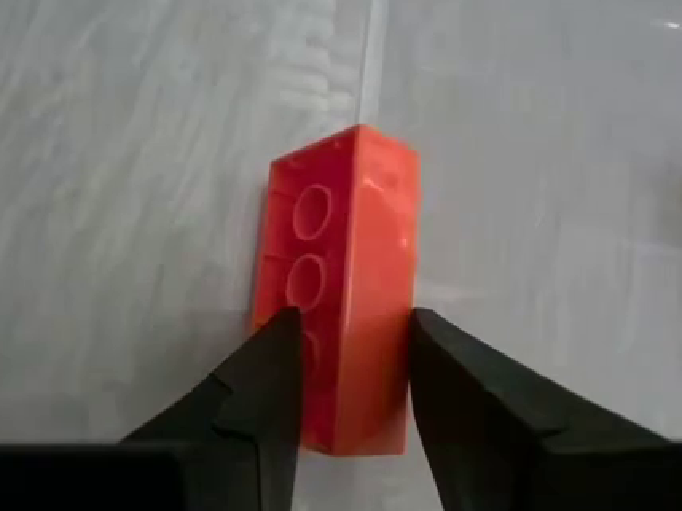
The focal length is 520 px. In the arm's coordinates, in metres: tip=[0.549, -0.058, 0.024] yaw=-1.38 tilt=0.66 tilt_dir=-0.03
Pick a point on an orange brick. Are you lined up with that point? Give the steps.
Orange brick: at (337, 311)
Spot straight below the gripper: (353, 335)
Error right in the picture ≈ -0.006 m
Error up in the picture ≈ 0.003 m
Picture right, in the arm's axes = (cos(yaw), sin(yaw)) = (cos(-1.38), sin(-1.38)) = (0.190, -0.982)
Picture up, in the arm's axes = (-sin(yaw), cos(yaw)) = (0.982, 0.190)
Move = error right × picture right + error up × picture up = -0.006 × (0.190, -0.982) + 0.003 × (0.982, 0.190) = (0.002, 0.006) m
Target = tip + move = (0.549, -0.058) + (0.002, 0.006) = (0.551, -0.052) m
Distance to move = √(0.002² + 0.006²) = 0.006 m
Lined up (within 0.02 m)? 0.006 < 0.02, so yes
